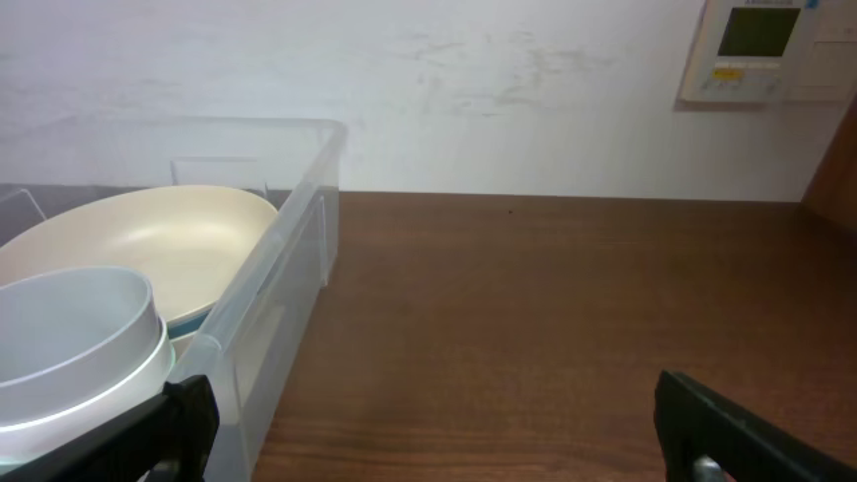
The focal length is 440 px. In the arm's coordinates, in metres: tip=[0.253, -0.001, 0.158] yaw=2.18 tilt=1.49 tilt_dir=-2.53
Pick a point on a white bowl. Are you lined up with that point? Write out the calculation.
White bowl: pixel (34, 437)
Spot straight below the gripper: below the picture
Gap right in the picture ~ -0.145 m
Gap up in the picture ~ 0.037 m
Picture right, in the arm's axes = (cos(yaw), sin(yaw)) = (cos(2.18), sin(2.18)) = (-0.572, 0.820)
Picture up, in the arm's axes = (-sin(yaw), cos(yaw)) = (-0.820, -0.572)
Move = gap right * picture right + gap up * picture up = -0.145 * (-0.572, 0.820) + 0.037 * (-0.820, -0.572) = (0.053, -0.140) m
Goal = tip + move = (0.253, -0.001) + (0.053, -0.140) = (0.306, -0.141) m
Distance to move = sqrt(0.053**2 + (-0.140)**2) = 0.150 m
Lined up (within 0.02 m)? 0.150 >= 0.02, so no
